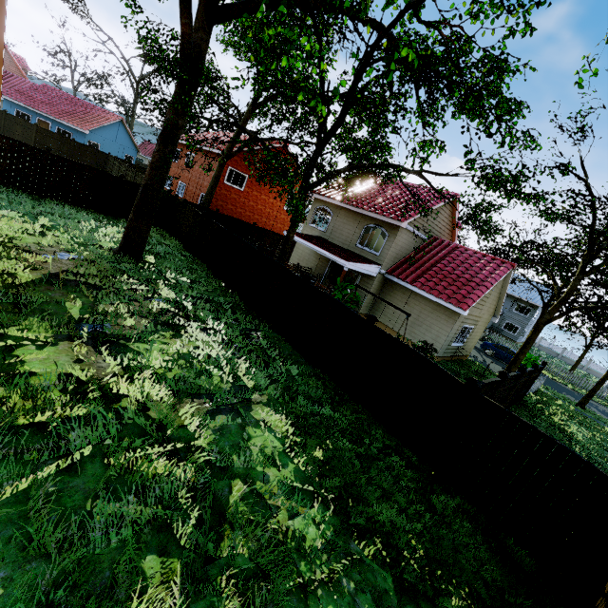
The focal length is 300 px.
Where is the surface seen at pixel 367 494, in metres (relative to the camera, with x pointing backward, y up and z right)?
(-5.67, -3.55, 1.18)

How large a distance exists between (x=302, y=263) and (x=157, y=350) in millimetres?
16738

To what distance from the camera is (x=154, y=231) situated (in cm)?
1856

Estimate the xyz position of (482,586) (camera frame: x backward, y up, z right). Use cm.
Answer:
(-488, -454, 286)

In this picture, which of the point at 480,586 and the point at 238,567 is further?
the point at 480,586

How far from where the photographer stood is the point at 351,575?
4.34 metres

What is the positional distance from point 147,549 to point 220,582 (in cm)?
98

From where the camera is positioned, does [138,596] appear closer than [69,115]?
Yes

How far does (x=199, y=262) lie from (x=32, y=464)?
12890mm

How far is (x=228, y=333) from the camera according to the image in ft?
32.2

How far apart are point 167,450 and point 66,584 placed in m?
2.12

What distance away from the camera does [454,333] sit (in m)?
17.0

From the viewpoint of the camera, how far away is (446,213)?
2044 centimetres

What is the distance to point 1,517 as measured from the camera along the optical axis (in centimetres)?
340

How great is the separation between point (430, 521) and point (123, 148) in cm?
5210

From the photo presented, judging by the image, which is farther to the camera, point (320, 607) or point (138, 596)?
point (320, 607)

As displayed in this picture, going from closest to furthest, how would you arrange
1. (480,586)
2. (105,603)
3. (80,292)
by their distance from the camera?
(105,603), (480,586), (80,292)

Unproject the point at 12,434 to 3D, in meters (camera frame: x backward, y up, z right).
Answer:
(-4.28, -1.84, -4.10)

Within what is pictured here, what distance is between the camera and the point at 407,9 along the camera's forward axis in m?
8.23

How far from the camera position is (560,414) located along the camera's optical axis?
17438 mm

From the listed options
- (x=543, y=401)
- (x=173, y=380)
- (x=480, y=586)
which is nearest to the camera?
(x=480, y=586)

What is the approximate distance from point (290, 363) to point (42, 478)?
6377mm

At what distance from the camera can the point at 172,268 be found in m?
14.0
